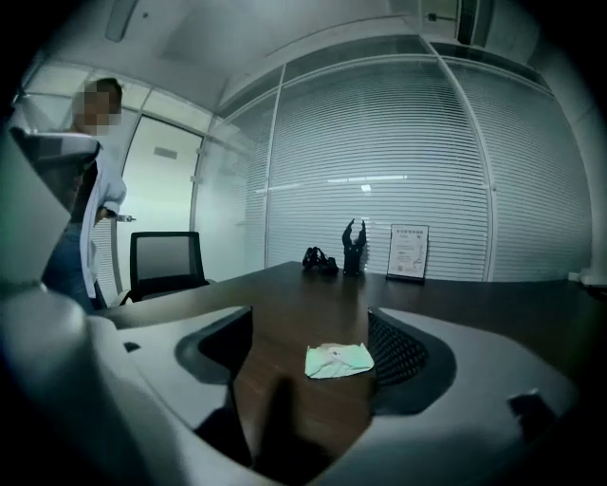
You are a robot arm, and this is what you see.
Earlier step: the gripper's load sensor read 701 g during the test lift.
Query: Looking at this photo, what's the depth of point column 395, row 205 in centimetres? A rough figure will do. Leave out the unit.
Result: 61
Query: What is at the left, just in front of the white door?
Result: It is a black office chair with a mesh back.
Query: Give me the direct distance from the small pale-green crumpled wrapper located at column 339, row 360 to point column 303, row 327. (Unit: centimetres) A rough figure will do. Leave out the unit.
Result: 12
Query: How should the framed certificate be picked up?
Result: Gently, by its frame edges.
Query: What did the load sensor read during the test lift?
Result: The load sensor read 701 g.
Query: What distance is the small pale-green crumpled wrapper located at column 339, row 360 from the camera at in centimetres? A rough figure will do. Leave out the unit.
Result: 15
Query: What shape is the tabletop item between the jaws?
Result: It is roughly rectangular and flat, with uneven edges.
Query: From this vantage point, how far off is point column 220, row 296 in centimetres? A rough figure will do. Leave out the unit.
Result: 35
